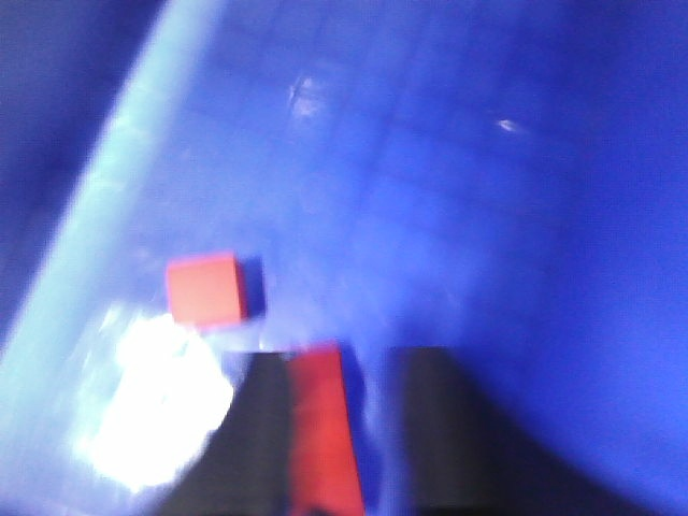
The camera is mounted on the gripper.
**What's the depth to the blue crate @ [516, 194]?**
34.7 cm

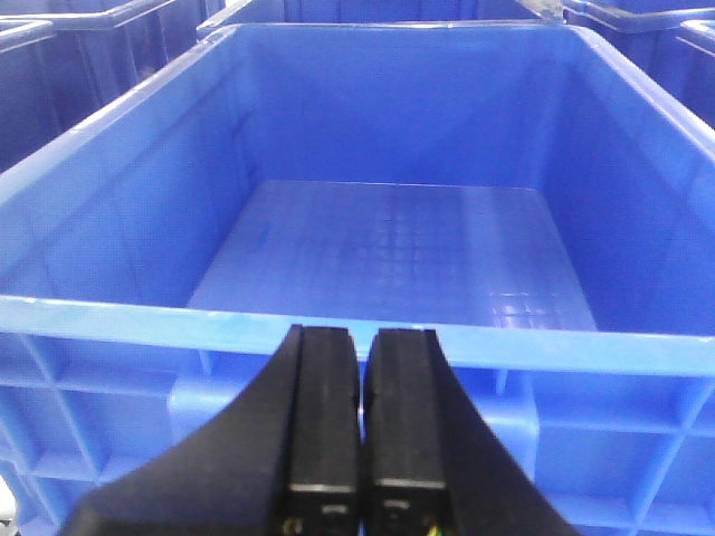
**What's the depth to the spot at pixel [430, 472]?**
7.7 cm

